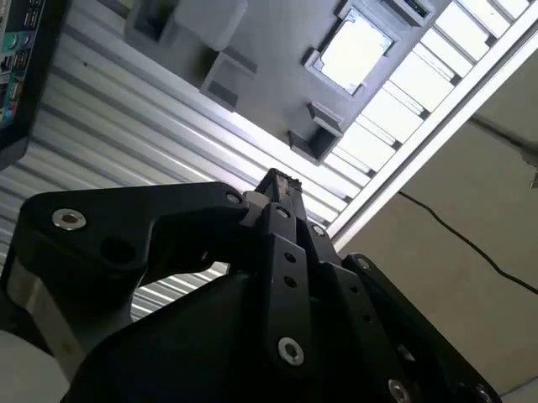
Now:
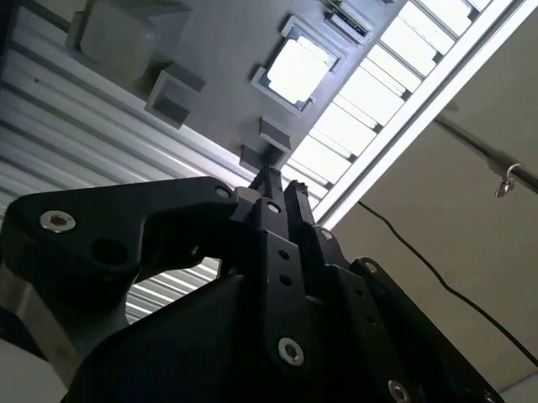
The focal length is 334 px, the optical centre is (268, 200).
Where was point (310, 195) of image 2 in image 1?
[352, 183]
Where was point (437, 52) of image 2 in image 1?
[491, 35]
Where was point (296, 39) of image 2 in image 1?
[353, 21]
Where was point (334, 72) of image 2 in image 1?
[387, 56]
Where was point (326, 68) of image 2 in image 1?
[381, 51]
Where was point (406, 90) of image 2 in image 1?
[456, 75]
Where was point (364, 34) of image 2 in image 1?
[425, 14]
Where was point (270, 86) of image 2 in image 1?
[322, 70]
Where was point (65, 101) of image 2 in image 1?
[111, 85]
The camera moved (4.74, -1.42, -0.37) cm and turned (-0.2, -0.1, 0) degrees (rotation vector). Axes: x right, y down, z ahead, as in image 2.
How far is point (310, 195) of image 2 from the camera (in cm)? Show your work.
In image 1: (352, 183)
Lens distortion: small
With the camera's turn undone = (352, 183) rotated by (0.2, 0.1, 0) degrees = (353, 182)
Disparity in x = 353 - 310 = 43 px
Pixels from centre = 353 - 268 = 85 px
Depth = (focal length × move right - pixels from centre × move ahead) / disparity = (334 × 4.74 - 85 × (-0.37)) / 43 = (1583.16 - (-31.45)) / 43 = 1614.61 / 43 = 37.5 cm
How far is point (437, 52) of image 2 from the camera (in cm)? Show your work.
In image 1: (491, 35)
Lens distortion: small
With the camera's turn undone = (491, 35) rotated by (0.2, 0.1, 0) degrees = (492, 33)
Disparity in x = 492 - 437 = 55 px
Pixels from centre = 492 - 268 = 224 px
Depth = (focal length × move right - pixels from centre × move ahead) / disparity = (334 × 4.74 - 224 × (-0.37)) / 55 = (1583.16 - (-82.88)) / 55 = 1666.04 / 55 = 30.3 cm
